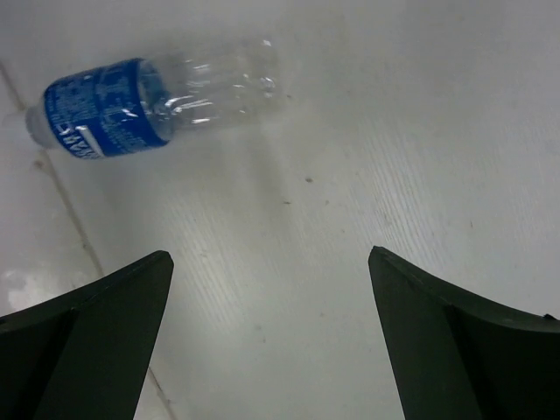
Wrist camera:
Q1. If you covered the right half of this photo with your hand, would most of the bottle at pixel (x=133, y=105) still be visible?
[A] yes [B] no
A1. [A]

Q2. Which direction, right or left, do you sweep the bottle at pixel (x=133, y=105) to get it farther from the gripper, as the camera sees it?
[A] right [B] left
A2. [B]

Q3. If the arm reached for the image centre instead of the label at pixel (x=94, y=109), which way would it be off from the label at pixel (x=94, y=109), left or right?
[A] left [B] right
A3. [B]

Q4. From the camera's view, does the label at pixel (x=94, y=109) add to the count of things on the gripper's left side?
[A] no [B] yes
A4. [B]

